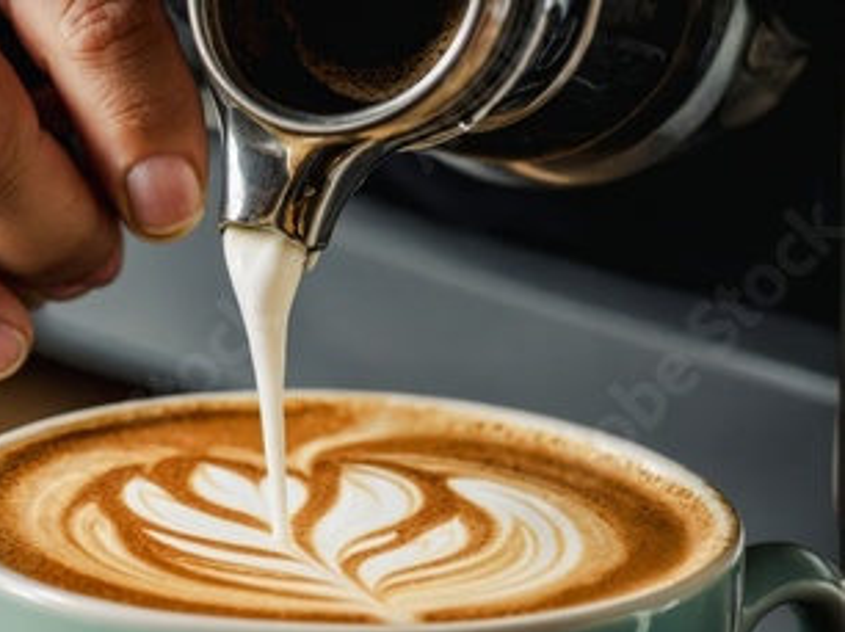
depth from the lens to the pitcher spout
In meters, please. The camera is 0.366 metres from the pitcher spout.
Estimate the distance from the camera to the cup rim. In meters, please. 0.355 metres or so.
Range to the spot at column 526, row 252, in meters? Roughly 0.519 metres from the viewpoint.
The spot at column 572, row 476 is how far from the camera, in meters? 0.425 metres.
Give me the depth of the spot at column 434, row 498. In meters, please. Roughly 0.418 metres.
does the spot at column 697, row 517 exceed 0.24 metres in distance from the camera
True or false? true
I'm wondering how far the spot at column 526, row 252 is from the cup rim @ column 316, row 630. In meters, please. approx 0.180 metres
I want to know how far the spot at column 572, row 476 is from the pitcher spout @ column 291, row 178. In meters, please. It's about 0.084 metres.
